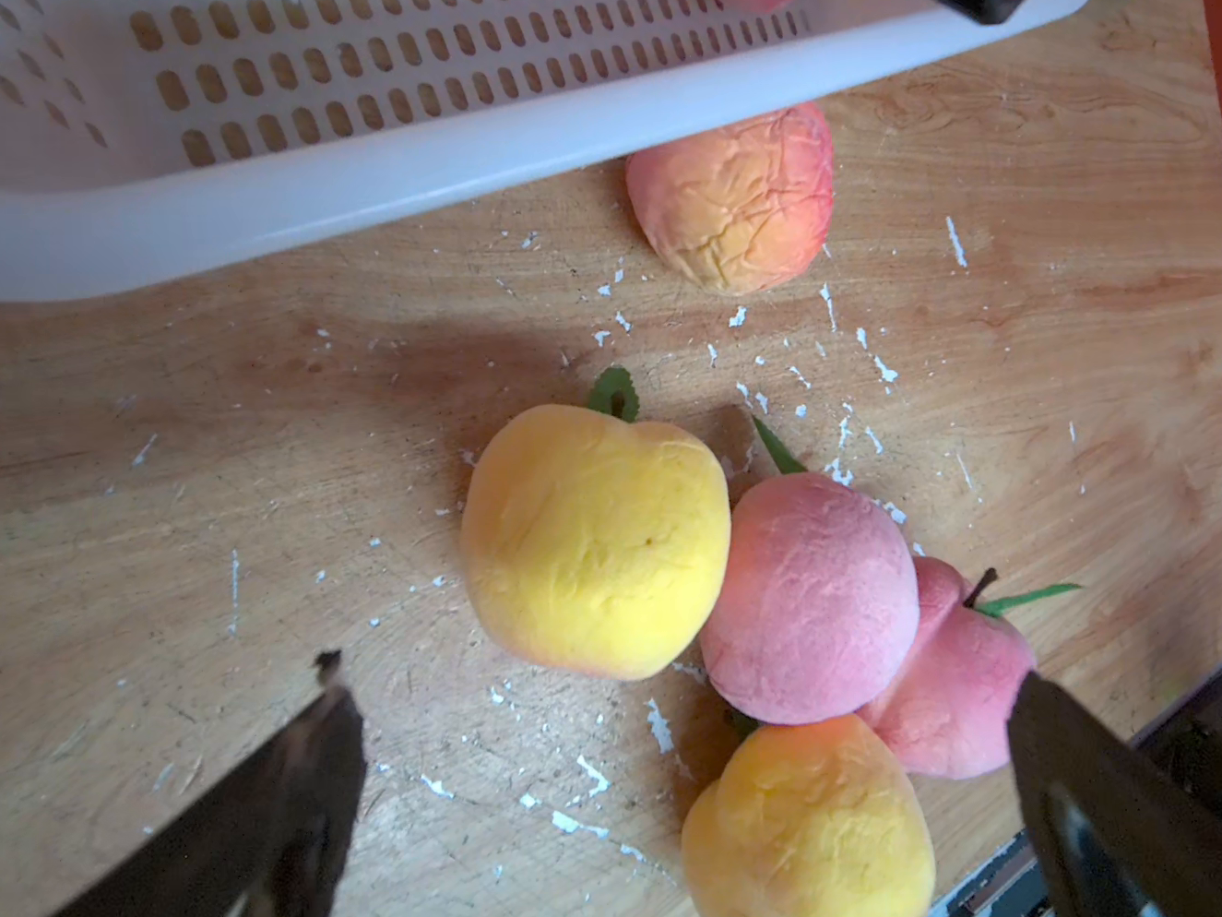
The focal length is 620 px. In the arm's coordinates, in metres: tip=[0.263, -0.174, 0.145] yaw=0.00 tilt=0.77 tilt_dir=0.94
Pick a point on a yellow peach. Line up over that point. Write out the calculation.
Yellow peach: at (596, 509)
Spot straight below the gripper: (529, 619)
Gap right in the picture ≈ 0.014 m
Gap up in the picture ≈ 0.025 m
Picture right, in the arm's axes = (cos(yaw), sin(yaw)) = (cos(0.00), sin(0.00)) = (1.000, 0.000)
Picture up, in the arm's axes = (-sin(yaw), cos(yaw)) = (0.000, 1.000)
Move = gap right × picture right + gap up × picture up = 0.014 × (1.000, 0.000) + 0.025 × (0.000, 1.000) = (0.014, 0.025) m
Target = tip + move = (0.263, -0.174) + (0.014, 0.025) = (0.277, -0.149) m
Distance to move = √(0.014² + 0.025²) = 0.029 m
Lined up before the move (within 0.02 m)? 0.029 ≥ 0.02, so no
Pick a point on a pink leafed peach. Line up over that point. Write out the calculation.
Pink leafed peach: at (731, 194)
Spot straight below the gripper: (529, 619)
Gap right in the picture ≈ 0.062 m
Gap up in the picture ≈ 0.114 m
Picture right, in the arm's axes = (cos(yaw), sin(yaw)) = (cos(0.00), sin(0.00)) = (1.000, 0.000)
Picture up, in the arm's axes = (-sin(yaw), cos(yaw)) = (0.000, 1.000)
Move = gap right × picture right + gap up × picture up = 0.062 × (1.000, 0.000) + 0.114 × (0.000, 1.000) = (0.062, 0.114) m
Target = tip + move = (0.263, -0.174) + (0.062, 0.114) = (0.325, -0.060) m
Distance to move = √(0.062² + 0.114²) = 0.130 m
Lined up before the move (within 0.02 m)? 0.130 ≥ 0.02, so no
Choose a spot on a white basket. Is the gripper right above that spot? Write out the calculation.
White basket: at (522, 48)
Spot straight below the gripper: (529, 619)
Gap right in the picture ≈ 0.009 m
Gap up in the picture ≈ 0.173 m
Picture right, in the arm's axes = (cos(yaw), sin(yaw)) = (cos(0.00), sin(0.00)) = (1.000, 0.000)
Picture up, in the arm's axes = (-sin(yaw), cos(yaw)) = (0.000, 1.000)
Move = gap right × picture right + gap up × picture up = 0.009 × (1.000, 0.000) + 0.173 × (0.000, 1.000) = (0.009, 0.173) m
Target = tip + move = (0.263, -0.174) + (0.009, 0.173) = (0.272, -0.001) m
Distance to move = √(0.009² + 0.173²) = 0.173 m
Lined up (within 0.02 m)? 0.173 ≥ 0.02, so no
